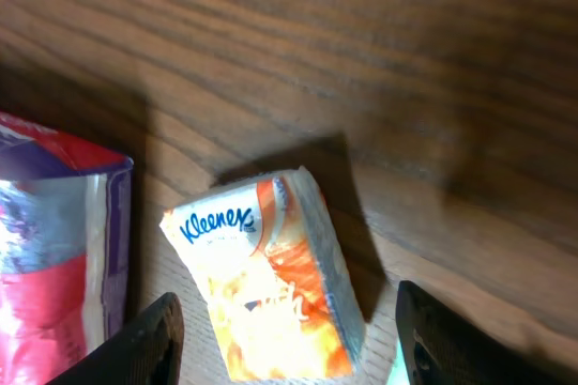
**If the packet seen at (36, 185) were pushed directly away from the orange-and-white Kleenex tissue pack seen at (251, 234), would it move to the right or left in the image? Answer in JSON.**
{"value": "left"}

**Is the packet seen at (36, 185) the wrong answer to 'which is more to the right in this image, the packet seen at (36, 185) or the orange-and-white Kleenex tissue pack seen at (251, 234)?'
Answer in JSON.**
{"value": "yes"}

